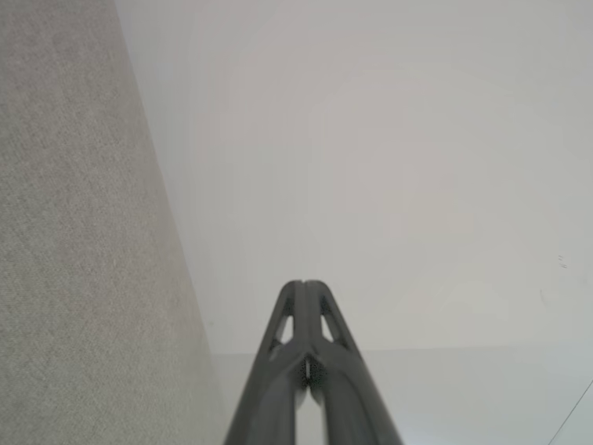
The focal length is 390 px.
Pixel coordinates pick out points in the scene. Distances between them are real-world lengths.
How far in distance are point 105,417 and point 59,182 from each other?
14.0 centimetres

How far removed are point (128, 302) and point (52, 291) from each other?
68 millimetres

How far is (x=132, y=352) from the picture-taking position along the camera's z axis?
0.846 feet

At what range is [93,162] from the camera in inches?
9.23

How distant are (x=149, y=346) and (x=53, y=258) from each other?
0.371 feet

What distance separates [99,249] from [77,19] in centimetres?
13.8

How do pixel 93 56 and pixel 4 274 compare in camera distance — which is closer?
pixel 4 274

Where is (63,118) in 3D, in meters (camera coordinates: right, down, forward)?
(-0.126, -0.057, 0.212)

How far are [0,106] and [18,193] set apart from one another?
0.039 m

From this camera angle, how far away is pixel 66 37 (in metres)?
0.220

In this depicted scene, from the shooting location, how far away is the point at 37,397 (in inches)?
7.13

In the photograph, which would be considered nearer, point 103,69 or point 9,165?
point 9,165

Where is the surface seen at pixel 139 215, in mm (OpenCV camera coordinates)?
(-113, -5, 283)

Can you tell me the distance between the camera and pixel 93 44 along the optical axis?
0.247 metres

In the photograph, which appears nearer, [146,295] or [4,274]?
[4,274]

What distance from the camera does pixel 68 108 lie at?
0.217 m

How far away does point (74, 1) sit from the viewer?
232 millimetres

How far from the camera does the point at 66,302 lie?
20.2 cm

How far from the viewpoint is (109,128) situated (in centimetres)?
25.5

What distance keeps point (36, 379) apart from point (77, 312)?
0.039 meters

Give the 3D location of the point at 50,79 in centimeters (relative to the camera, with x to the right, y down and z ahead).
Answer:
(-12.9, -7.5, 20.5)
